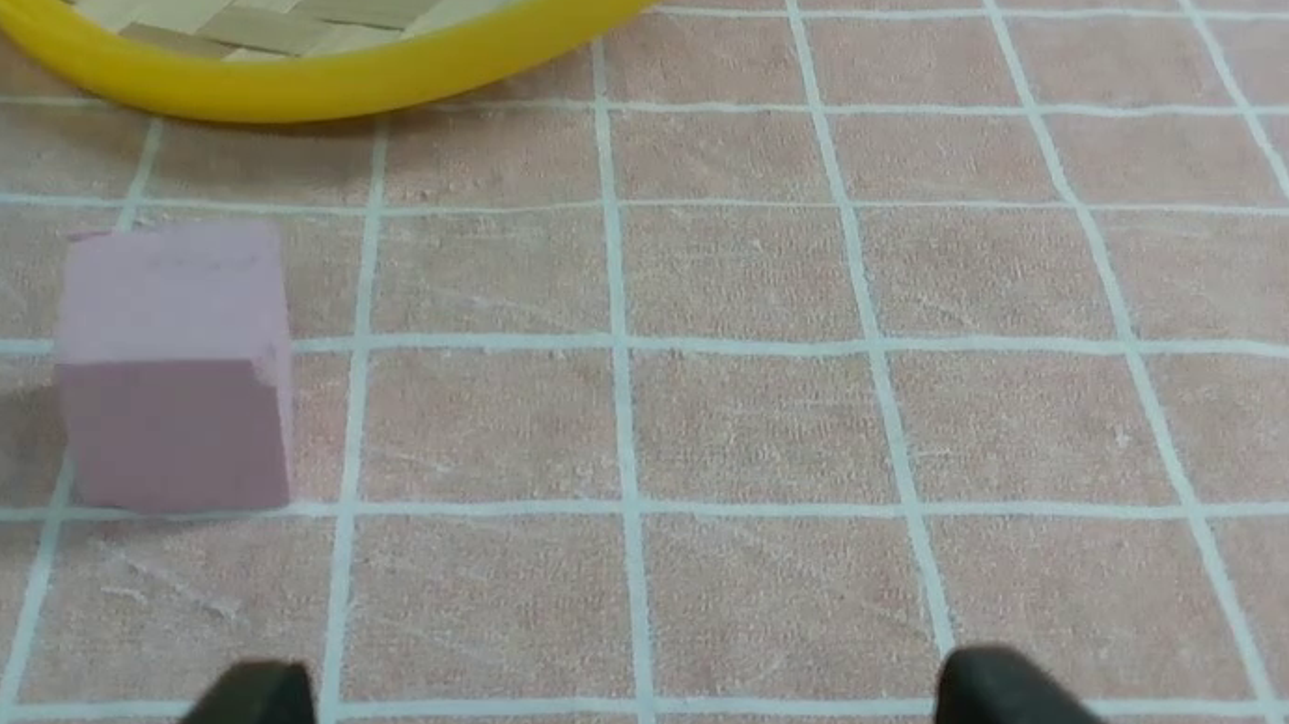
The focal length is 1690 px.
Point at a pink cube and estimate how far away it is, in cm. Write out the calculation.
Pixel: (174, 351)
Edge pixels: (168, 226), (178, 511)
Apparent span = √((178 - 168)² + (511 - 226)²) = 285 px
Physical span ≈ 4.7 cm
Depth = focal length × physical span / apparent span = 1690 × 4.7 / 285 = 27.9 cm
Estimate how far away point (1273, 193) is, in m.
0.355
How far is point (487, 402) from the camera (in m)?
0.304
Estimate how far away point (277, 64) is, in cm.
34.7
